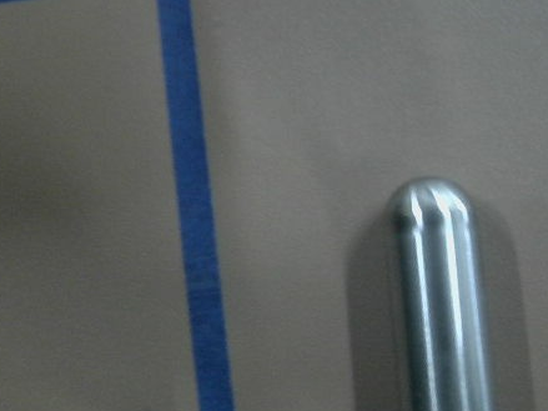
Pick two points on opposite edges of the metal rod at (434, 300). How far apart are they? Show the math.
True span ≈ 2.0 cm
Edges: (403, 304), (482, 295)
Span in the image = √((482 - 403)² + (304 - 295)²) = 80 px
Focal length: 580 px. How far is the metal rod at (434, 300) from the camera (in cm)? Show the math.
Depth = focal length × true span / span in the image = 580 × 2.0 / 80 = 14.5 cm
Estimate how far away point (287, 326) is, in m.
0.160
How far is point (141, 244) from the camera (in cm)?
16.2
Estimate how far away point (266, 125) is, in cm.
16.3
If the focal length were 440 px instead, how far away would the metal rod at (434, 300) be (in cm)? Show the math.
Depth = focal length × true span / span in the image = 440 × 2.0 / 80 = 11.0 cm
